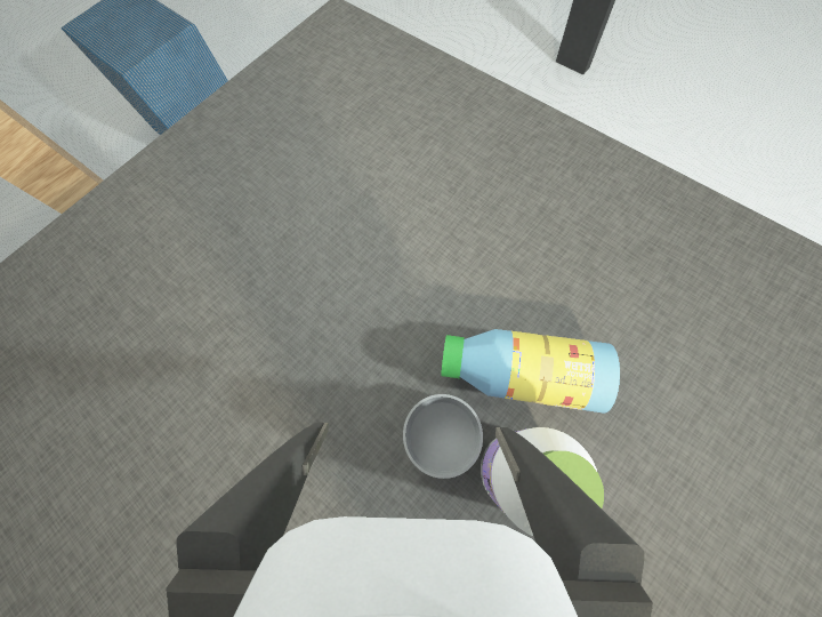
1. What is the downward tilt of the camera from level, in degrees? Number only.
69
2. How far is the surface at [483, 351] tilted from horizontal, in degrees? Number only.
27
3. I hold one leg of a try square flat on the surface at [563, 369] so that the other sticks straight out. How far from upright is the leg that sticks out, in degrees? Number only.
9
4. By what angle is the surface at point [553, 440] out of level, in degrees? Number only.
59
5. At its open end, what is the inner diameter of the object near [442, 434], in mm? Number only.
51
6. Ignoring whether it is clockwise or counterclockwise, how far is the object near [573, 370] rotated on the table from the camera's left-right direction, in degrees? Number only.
9
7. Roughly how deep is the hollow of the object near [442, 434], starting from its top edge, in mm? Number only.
23
